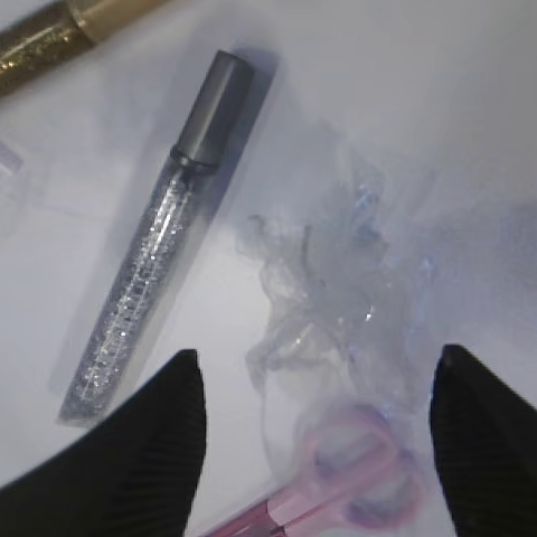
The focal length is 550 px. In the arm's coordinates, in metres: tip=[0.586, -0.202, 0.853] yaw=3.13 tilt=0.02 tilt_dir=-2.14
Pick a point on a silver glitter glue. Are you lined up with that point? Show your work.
Silver glitter glue: at (157, 251)
Where the gripper would land: (310, 253)
Error right in the image ≈ -0.046 m
Error up in the image ≈ 0.005 m
Image right, in the arm's axes = (cos(yaw), sin(yaw)) = (cos(3.13), sin(3.13)) = (-1.000, 0.012)
Image up, in the arm's axes = (-sin(yaw), cos(yaw)) = (-0.012, -1.000)
Move = error right × image right + error up × image up = -0.046 × (-1.000, 0.012) + 0.005 × (-0.012, -1.000) = (0.046, -0.006) m
New position = tip + move = (0.586, -0.202) + (0.046, -0.006) = (0.632, -0.208) m
Distance to move = √(0.046² + (-0.006)²) = 0.046 m
Lined up (within 0.02 m)? 0.046 ≥ 0.02, so no
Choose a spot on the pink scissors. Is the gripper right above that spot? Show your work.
Pink scissors: at (351, 487)
Where the gripper would land: (310, 253)
Error right in the image ≈ 0.015 m
Error up in the image ≈ -0.087 m
Image right, in the arm's axes = (cos(yaw), sin(yaw)) = (cos(3.13), sin(3.13)) = (-1.000, 0.012)
Image up, in the arm's axes = (-sin(yaw), cos(yaw)) = (-0.012, -1.000)
Move = error right × image right + error up × image up = 0.015 × (-1.000, 0.012) + (-0.087) × (-0.012, -1.000) = (-0.014, 0.087) m
New position = tip + move = (0.586, -0.202) + (-0.014, 0.087) = (0.572, -0.115) m
Distance to move = √((-0.014)² + 0.087²) = 0.088 m
Lined up (within 0.02 m)? 0.088 ≥ 0.02, so no
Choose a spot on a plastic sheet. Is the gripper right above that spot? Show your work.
Plastic sheet: at (336, 290)
Where the gripper would land: (310, 253)
Error right in the image ≈ 0.008 m
Error up in the image ≈ -0.013 m
Image right, in the arm's axes = (cos(yaw), sin(yaw)) = (cos(3.13), sin(3.13)) = (-1.000, 0.012)
Image up, in the arm's axes = (-sin(yaw), cos(yaw)) = (-0.012, -1.000)
Move = error right × image right + error up × image up = 0.008 × (-1.000, 0.012) + (-0.013) × (-0.012, -1.000) = (-0.008, 0.013) m
New position = tip + move = (0.586, -0.202) + (-0.008, 0.013) = (0.578, -0.189) m
Distance to move = √((-0.008)² + 0.013²) = 0.015 m
Lined up (within 0.02 m)? 0.015 < 0.02, so yes
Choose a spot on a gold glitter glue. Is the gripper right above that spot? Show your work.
Gold glitter glue: at (39, 39)
Where the gripper would land: (310, 253)
Error right in the image ≈ -0.072 m
Error up in the image ≈ 0.063 m
Image right, in the arm's axes = (cos(yaw), sin(yaw)) = (cos(3.13), sin(3.13)) = (-1.000, 0.012)
Image up, in the arm's axes = (-sin(yaw), cos(yaw)) = (-0.012, -1.000)
Move = error right × image right + error up × image up = -0.072 × (-1.000, 0.012) + 0.063 × (-0.012, -1.000) = (0.071, -0.064) m
New position = tip + move = (0.586, -0.202) + (0.071, -0.064) = (0.657, -0.266) m
Distance to move = √(0.071² + (-0.064)²) = 0.096 m
Lined up (within 0.02 m)? 0.096 ≥ 0.02, so no
